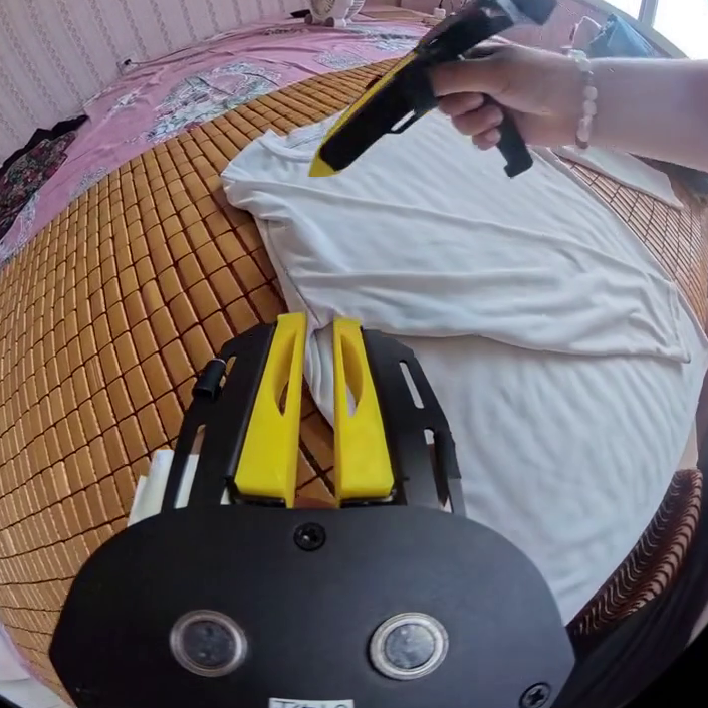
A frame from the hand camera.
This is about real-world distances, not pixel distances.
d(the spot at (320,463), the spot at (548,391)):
18.4 cm
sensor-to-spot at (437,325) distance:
21.3 cm
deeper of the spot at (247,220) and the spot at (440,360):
the spot at (247,220)
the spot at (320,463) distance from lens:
18.4 cm
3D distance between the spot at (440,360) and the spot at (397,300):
5.8 cm
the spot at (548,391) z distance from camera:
20.2 cm
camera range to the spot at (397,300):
22.3 cm
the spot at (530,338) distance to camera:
21.3 cm
